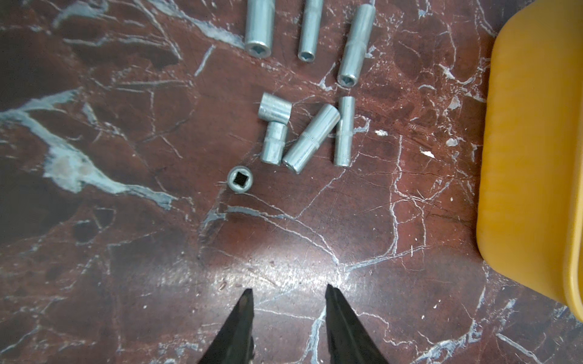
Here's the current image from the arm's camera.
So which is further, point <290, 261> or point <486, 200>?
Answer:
point <486, 200>
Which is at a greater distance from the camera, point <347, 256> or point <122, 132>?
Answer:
point <347, 256>
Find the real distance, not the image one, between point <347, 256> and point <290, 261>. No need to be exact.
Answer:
approx. 46 millimeters
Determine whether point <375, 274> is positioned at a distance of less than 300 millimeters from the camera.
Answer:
yes
